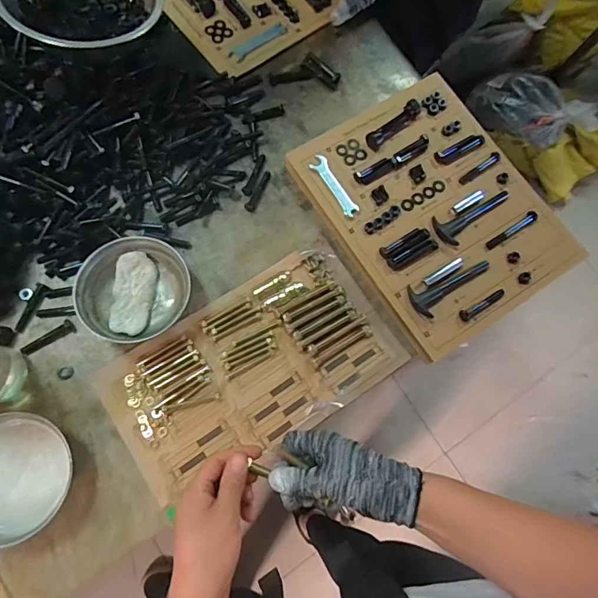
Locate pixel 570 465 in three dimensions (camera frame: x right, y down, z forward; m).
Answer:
(0.871, 0.534, 1.422)

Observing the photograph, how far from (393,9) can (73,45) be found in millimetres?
726

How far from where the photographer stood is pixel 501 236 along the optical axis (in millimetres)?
684

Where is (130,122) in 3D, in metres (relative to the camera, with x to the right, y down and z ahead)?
(-0.256, -0.269, 0.673)

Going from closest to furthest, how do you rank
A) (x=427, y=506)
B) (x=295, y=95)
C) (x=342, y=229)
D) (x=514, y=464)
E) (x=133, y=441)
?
(x=427, y=506)
(x=133, y=441)
(x=342, y=229)
(x=295, y=95)
(x=514, y=464)

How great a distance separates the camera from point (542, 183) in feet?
5.29

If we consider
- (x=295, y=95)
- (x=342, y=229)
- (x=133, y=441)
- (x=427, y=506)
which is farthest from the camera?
(x=295, y=95)

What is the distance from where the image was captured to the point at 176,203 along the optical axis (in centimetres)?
68.3

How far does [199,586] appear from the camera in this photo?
358 mm

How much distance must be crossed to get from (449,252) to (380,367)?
0.20m

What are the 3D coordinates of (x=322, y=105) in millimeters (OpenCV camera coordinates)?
(40, -331, 759)

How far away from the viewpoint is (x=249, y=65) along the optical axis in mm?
770

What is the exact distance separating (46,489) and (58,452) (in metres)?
0.04

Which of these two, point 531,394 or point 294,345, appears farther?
point 531,394

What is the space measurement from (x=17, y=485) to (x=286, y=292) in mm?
421

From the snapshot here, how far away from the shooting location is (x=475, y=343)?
136.1 centimetres

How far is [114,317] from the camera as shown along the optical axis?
608mm

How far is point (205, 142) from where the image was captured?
2.299ft

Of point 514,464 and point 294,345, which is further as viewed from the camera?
point 514,464

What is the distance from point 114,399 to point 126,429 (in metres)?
0.04

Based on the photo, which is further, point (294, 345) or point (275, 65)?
point (275, 65)

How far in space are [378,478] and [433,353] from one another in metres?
0.25

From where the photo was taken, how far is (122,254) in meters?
0.64
